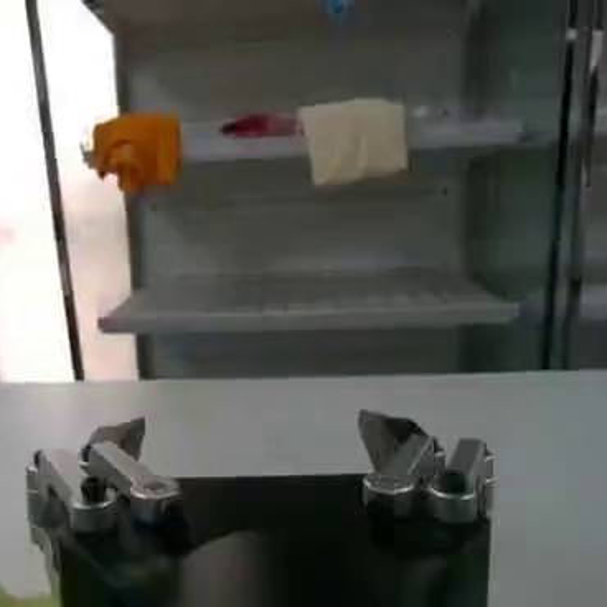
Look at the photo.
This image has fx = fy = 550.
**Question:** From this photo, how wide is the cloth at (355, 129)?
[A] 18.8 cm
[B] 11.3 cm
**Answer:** [A] 18.8 cm

